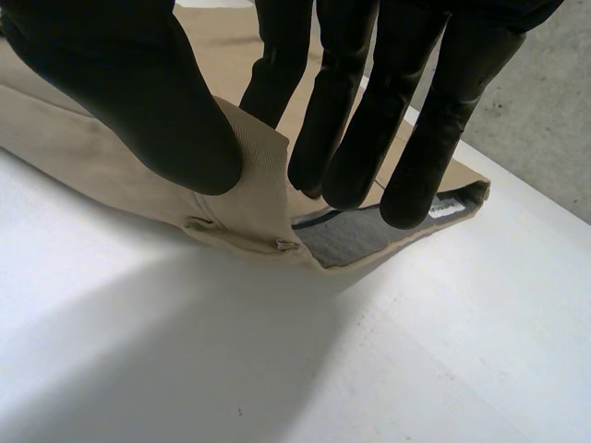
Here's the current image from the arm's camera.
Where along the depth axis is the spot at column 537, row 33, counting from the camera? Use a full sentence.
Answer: From the lens, the spot at column 537, row 33 is about 54.9 centimetres away.
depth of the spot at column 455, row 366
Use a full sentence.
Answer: The spot at column 455, row 366 appears at a camera distance of 29.1 centimetres.
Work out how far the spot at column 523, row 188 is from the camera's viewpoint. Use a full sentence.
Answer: The spot at column 523, row 188 is at a depth of 57.2 centimetres.
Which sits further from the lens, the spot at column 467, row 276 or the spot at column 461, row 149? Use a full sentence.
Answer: Comparing how far the spot at column 461, row 149 and the spot at column 467, row 276 are from the camera, the farther is the spot at column 461, row 149.
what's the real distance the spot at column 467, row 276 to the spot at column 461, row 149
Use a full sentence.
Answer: The estimated distance from the spot at column 461, row 149 to the spot at column 467, row 276 is 32.2 centimetres.
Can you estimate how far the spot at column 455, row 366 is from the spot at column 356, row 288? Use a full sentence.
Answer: The 3D distance between the spot at column 356, row 288 and the spot at column 455, row 366 comes to 10.0 centimetres.
